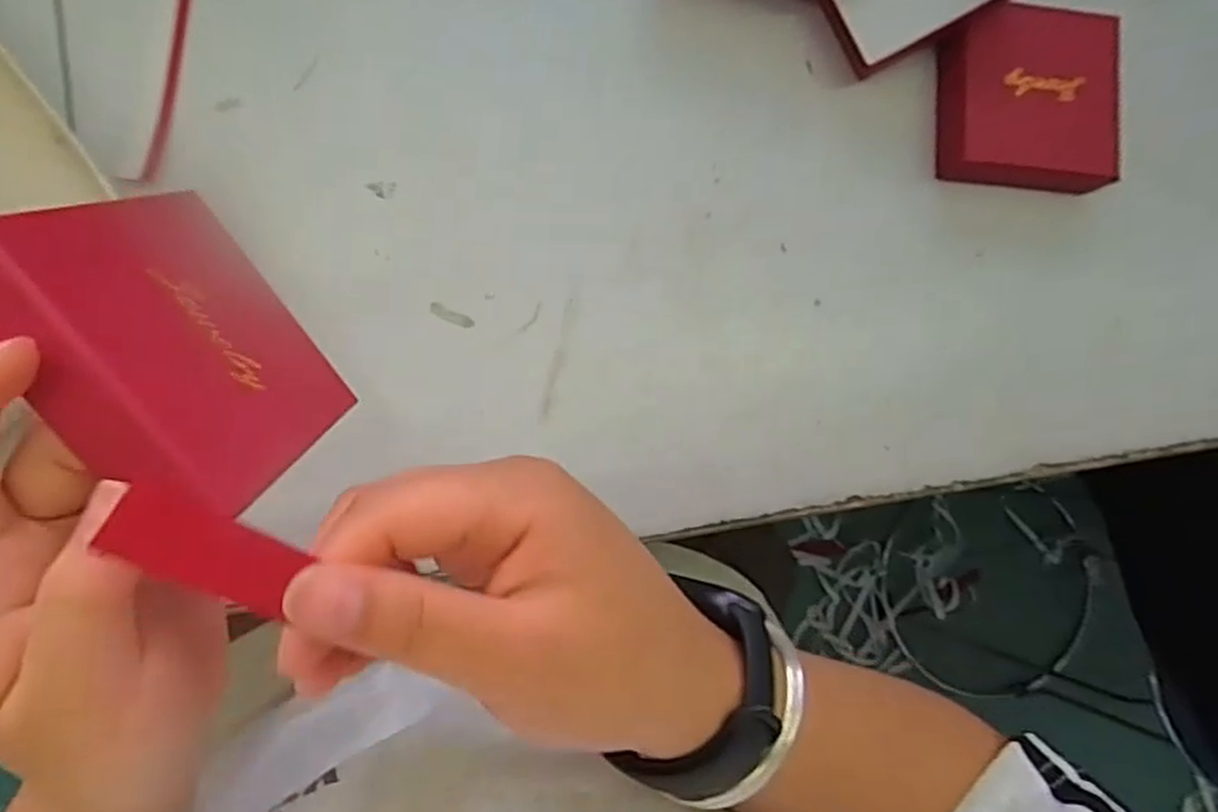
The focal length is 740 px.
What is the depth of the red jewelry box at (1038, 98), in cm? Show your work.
Endpoints: (1026, 4), (1028, 189)
Real size: about 9.6 cm
Size in pixels = sqrt((1028 - 1026)^2 + (189 - 4)^2) = 185 px
Distance = focal length * real size / size in pixels = 740 * 9.6 / 185 = 38.4 cm
